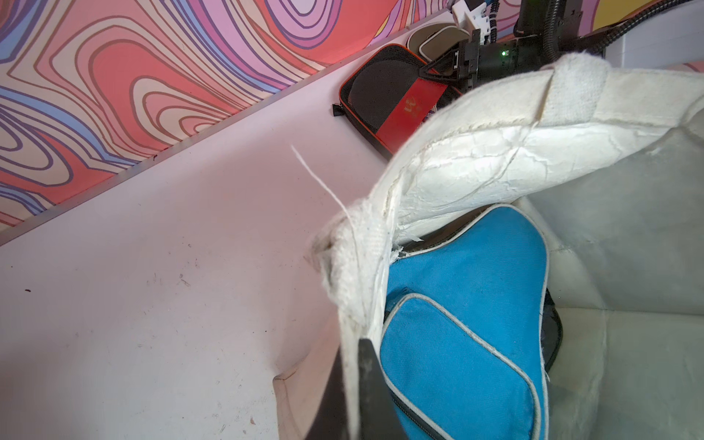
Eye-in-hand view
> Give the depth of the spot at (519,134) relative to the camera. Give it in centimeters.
I'd estimate 13.5 centimeters.
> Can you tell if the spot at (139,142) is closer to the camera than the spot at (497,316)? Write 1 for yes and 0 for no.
0
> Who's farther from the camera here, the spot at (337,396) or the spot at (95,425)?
The spot at (95,425) is the more distant one.
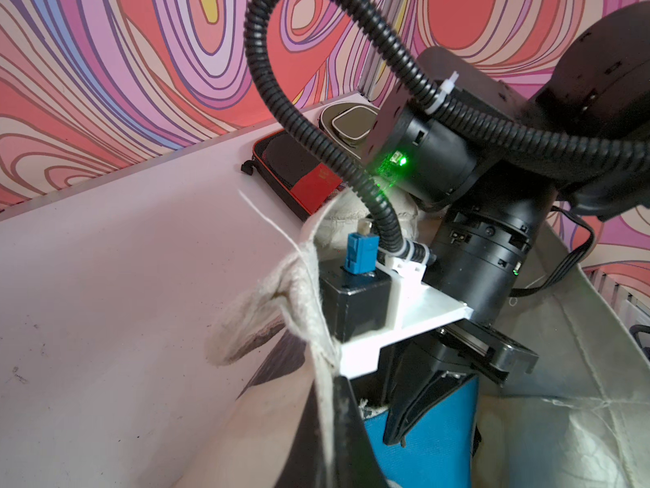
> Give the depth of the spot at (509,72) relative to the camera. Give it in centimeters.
I'd estimate 57.9 centimeters.
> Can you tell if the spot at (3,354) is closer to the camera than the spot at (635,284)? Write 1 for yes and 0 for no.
1
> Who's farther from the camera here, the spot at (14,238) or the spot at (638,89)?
The spot at (14,238) is the more distant one.
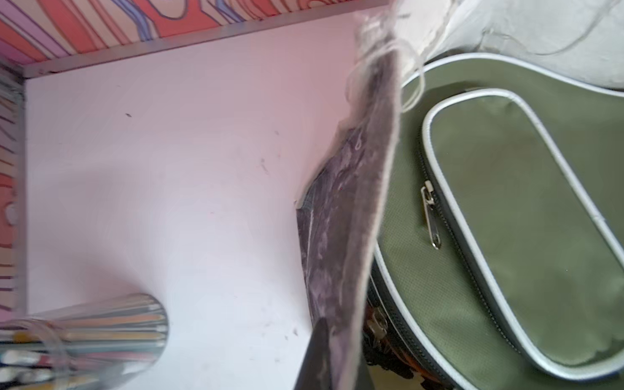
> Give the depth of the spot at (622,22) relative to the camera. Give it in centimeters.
I'd estimate 16.6 centimeters.
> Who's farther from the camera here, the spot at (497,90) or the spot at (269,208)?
The spot at (269,208) is the more distant one.
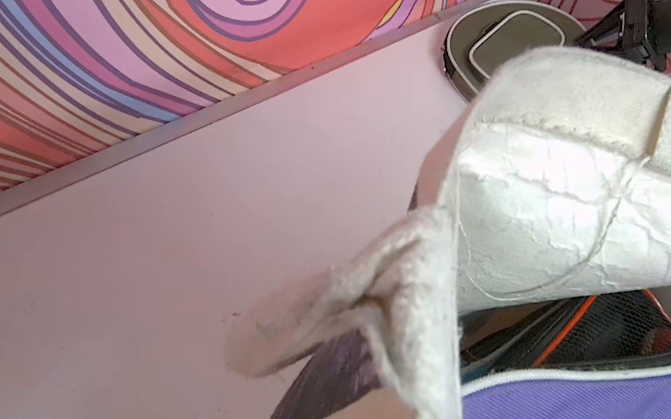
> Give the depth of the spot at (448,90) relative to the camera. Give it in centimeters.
I'd estimate 59.9 centimeters.
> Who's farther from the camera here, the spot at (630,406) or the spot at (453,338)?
The spot at (630,406) is the more distant one.
